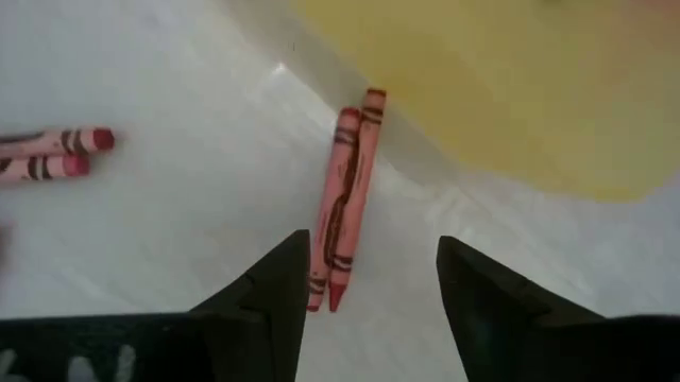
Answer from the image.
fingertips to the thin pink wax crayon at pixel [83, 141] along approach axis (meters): 0.03
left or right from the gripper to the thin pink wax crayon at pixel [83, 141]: left
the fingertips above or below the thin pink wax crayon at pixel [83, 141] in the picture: below
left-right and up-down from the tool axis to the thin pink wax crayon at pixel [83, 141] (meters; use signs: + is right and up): (-0.11, 0.03)
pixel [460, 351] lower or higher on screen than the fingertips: lower
